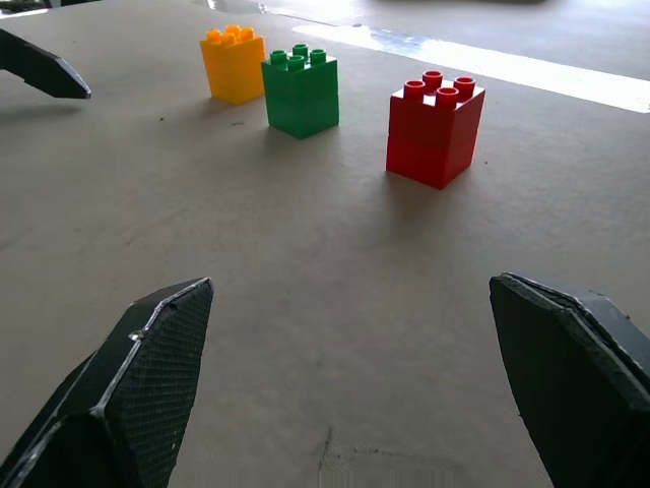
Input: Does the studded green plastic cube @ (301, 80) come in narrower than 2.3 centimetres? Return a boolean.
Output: false
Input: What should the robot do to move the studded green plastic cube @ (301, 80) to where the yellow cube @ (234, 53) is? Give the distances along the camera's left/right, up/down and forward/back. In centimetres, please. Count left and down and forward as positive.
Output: 4.6, -3.7, 4.6
